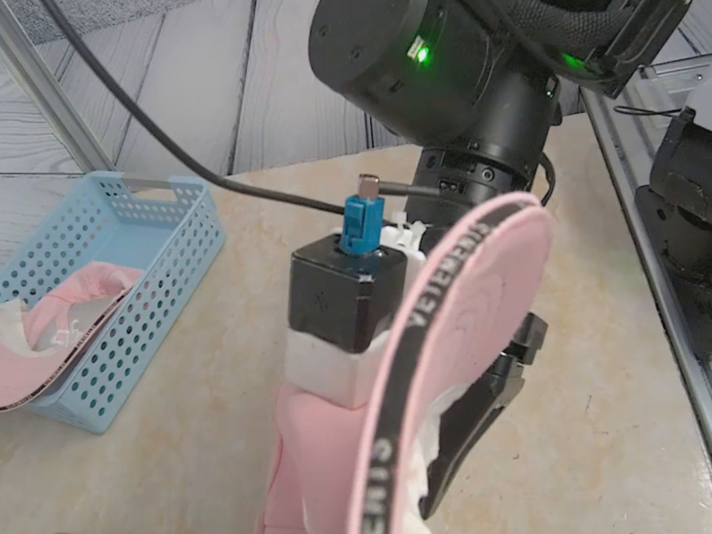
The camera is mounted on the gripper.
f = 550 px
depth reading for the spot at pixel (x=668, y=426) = 43.0 centimetres
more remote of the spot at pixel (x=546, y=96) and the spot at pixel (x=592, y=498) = the spot at pixel (x=592, y=498)
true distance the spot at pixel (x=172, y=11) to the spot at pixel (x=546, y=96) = 60.5 centimetres
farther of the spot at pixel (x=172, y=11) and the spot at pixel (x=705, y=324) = the spot at pixel (x=172, y=11)
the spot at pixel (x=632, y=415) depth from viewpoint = 44.1 centimetres
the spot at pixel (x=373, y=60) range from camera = 18.7 centimetres
